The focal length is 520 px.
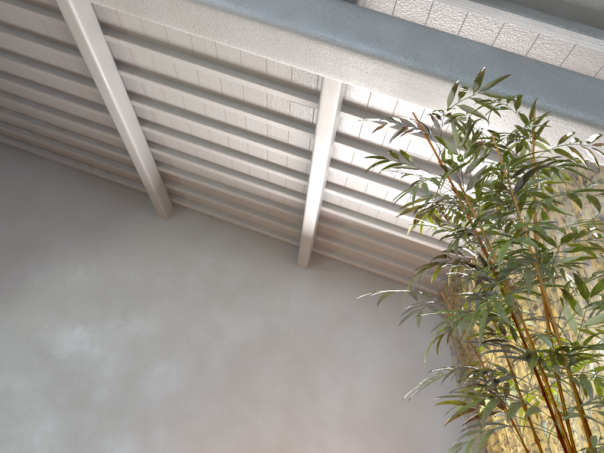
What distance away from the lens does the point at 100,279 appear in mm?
6740

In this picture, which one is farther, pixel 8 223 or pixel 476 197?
pixel 8 223

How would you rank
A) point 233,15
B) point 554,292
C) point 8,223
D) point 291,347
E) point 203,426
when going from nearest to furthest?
1. point 233,15
2. point 203,426
3. point 291,347
4. point 8,223
5. point 554,292

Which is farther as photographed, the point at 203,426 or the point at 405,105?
the point at 203,426

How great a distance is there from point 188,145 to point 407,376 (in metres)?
3.80

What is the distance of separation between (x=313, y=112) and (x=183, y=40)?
3.77 ft

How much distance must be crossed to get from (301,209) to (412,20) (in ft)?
10.3

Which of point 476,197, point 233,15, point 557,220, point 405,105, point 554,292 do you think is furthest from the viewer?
point 554,292

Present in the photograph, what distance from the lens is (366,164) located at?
4682mm

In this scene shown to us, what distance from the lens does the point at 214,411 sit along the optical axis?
6178 millimetres

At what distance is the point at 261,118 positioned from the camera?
14.7 feet

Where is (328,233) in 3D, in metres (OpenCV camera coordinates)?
(0.33, 0.09, 6.34)

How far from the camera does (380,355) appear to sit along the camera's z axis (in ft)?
21.5

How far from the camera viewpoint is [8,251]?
682 centimetres

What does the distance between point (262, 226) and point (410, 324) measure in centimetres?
230

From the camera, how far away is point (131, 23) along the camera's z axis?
13.3 ft

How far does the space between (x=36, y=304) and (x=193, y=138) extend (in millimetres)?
3156

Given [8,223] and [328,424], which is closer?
[328,424]

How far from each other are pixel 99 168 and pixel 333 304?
11.9 feet

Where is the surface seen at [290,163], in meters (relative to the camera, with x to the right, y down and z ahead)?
(-0.11, -0.62, 5.13)

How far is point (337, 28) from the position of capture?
2.72m

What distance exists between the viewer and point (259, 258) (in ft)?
22.8

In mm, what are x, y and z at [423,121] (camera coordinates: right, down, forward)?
(903, -785, 3898)
